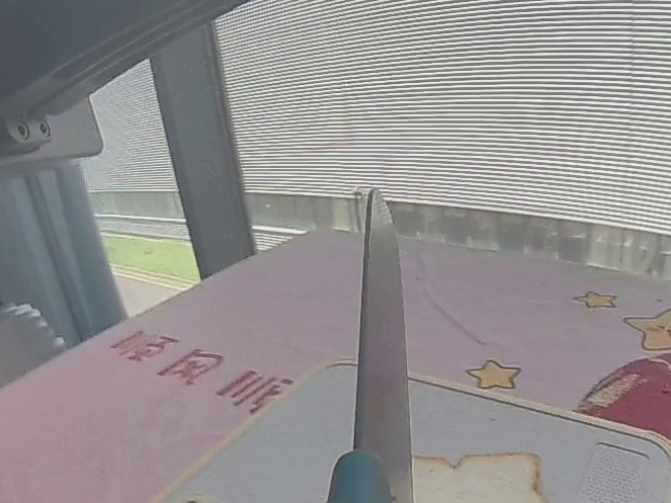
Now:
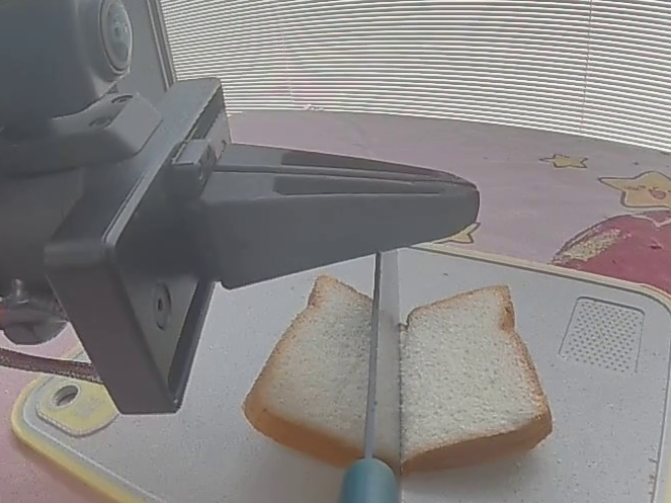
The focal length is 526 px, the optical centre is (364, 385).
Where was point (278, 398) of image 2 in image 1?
out of view
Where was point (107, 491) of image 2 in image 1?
out of view
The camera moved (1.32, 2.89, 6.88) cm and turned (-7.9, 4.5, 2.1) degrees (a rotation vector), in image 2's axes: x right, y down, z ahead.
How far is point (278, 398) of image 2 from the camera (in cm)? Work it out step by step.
Match in image 1: out of view, so can't triangulate
Depth ≈ 17.3 cm
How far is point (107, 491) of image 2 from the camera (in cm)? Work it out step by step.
Match in image 1: out of view, so can't triangulate
Depth ≈ 17.1 cm
